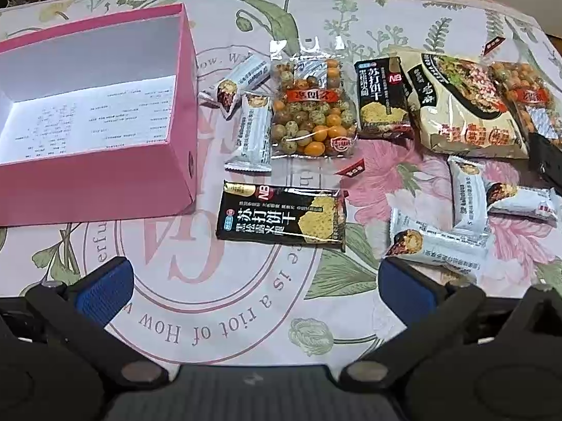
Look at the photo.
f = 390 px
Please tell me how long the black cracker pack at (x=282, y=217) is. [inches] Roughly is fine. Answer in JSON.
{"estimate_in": 5}
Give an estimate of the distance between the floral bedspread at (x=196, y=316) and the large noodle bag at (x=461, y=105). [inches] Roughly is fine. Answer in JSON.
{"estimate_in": 14}
